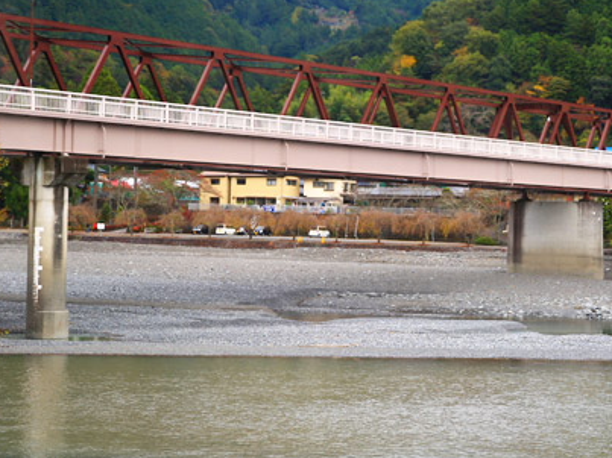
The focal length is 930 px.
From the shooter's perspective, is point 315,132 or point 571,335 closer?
point 571,335

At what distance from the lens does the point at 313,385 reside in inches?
925

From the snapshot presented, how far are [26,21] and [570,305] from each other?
28680mm

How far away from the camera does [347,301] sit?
4703 cm

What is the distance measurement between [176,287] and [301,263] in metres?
22.6

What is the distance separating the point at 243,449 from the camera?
1676 centimetres

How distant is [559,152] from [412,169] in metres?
12.7

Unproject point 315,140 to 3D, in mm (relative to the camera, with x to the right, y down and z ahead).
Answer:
(414, -4020, 41874)

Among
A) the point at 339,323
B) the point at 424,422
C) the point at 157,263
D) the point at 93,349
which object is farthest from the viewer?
the point at 157,263

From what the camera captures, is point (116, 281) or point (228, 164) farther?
point (116, 281)

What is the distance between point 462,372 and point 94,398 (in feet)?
33.3

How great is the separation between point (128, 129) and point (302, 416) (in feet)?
61.4

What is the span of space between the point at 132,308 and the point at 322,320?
8383 mm

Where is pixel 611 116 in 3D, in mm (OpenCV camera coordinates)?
(21975, -8137, 65889)

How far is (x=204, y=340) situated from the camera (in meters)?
31.3

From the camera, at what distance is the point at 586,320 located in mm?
40659

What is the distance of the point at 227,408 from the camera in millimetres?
20562

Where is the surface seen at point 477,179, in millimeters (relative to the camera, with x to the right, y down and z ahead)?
(9577, -2752, 51428)

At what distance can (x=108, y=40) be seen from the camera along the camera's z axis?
3638cm

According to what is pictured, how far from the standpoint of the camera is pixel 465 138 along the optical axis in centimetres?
4949

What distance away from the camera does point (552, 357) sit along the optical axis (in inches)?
1124

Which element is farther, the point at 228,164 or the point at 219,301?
the point at 219,301

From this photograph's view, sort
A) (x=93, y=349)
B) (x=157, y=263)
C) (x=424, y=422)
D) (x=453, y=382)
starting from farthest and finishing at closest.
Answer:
(x=157, y=263)
(x=93, y=349)
(x=453, y=382)
(x=424, y=422)
